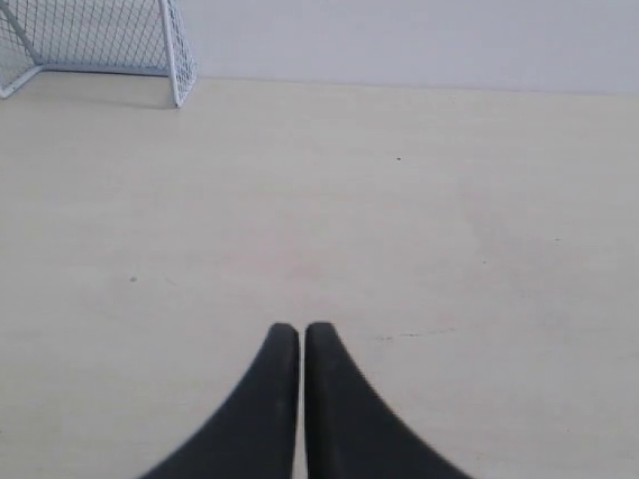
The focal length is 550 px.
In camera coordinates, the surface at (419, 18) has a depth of 23.4 in.
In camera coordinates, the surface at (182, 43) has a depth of 23.3 in.
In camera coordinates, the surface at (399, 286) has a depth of 15.2 in.
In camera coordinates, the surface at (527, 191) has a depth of 19.1 in.
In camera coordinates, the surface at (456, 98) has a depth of 24.9 in.
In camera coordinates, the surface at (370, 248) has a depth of 16.4 in.
